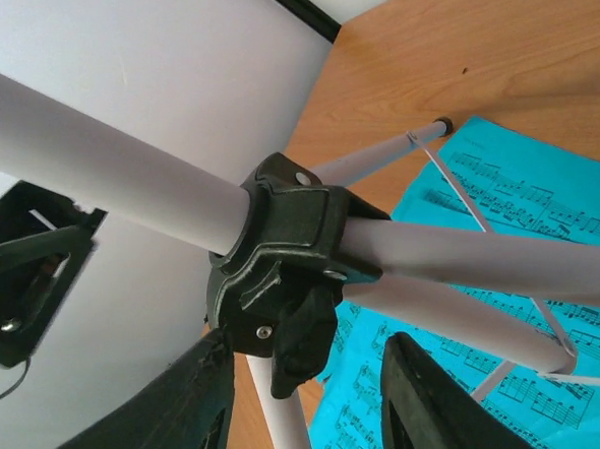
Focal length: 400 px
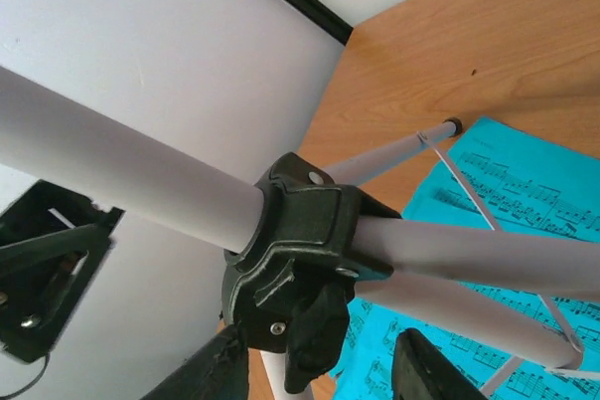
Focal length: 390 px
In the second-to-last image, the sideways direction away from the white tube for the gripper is right.
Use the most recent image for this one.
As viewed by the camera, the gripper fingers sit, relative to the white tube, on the right.
